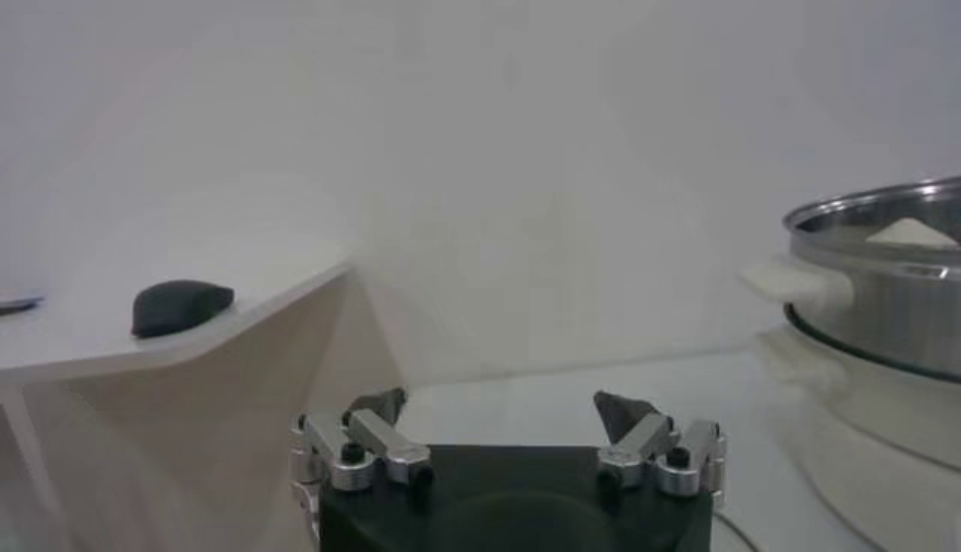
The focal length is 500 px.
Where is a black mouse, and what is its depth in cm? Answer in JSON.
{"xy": [177, 303], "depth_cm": 43.6}
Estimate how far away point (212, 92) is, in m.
0.667
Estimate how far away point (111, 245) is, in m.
0.745
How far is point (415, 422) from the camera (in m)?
0.636
